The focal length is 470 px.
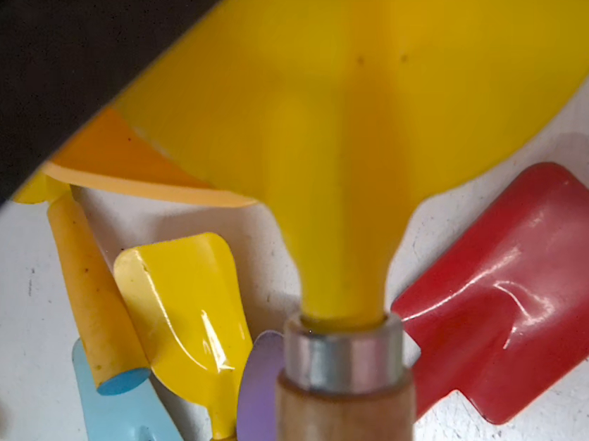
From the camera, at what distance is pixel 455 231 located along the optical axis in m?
0.200

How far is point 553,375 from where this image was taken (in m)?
0.175

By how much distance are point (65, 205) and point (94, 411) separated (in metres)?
0.111

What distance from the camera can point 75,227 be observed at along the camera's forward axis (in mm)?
272

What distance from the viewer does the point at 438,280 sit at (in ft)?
0.644

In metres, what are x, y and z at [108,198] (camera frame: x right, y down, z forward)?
(-0.101, -0.009, 0.283)

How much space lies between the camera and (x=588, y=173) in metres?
0.176

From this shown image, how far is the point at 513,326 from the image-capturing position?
0.183 m

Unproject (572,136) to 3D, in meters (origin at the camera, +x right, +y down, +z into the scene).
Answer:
(0.109, -0.031, 0.178)

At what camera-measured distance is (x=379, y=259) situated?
0.074m

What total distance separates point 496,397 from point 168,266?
16.7 cm

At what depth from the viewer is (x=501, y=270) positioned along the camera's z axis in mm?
182

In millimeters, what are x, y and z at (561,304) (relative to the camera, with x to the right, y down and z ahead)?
(105, 31, 173)

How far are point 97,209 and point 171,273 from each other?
69mm

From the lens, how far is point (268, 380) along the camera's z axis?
225 mm
